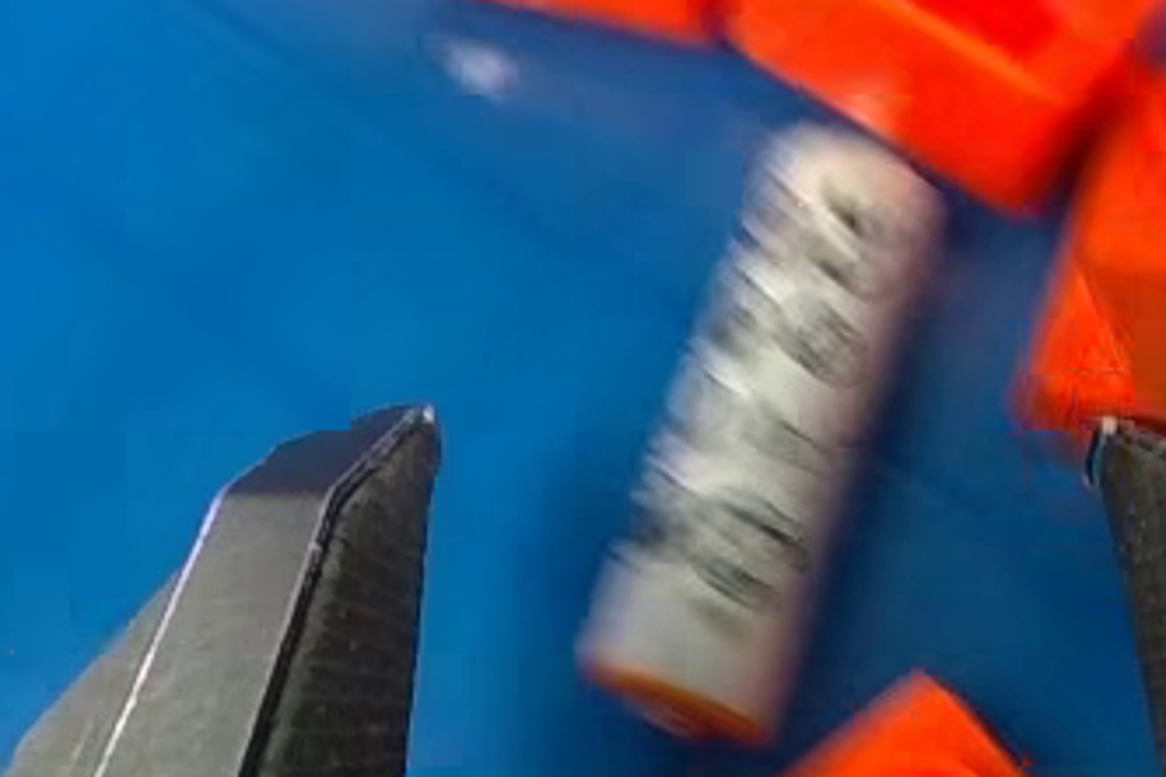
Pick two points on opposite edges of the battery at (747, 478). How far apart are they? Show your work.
Actual size ≈ 5.7 cm
Opposite edges: (663, 727), (865, 137)
Apparent size = √((865 - 663)² + (727 - 137)²) = 624 px
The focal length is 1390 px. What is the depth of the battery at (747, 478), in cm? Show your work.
Distance = focal length × actual size / apparent size = 1390 × 5.7 / 624 = 12.7 cm
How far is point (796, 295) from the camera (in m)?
0.121
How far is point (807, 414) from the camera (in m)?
0.117
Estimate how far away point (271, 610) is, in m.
0.071
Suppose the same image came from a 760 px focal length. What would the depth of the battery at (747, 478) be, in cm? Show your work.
Distance = focal length × actual size / apparent size = 760 × 5.7 / 624 = 6.9 cm
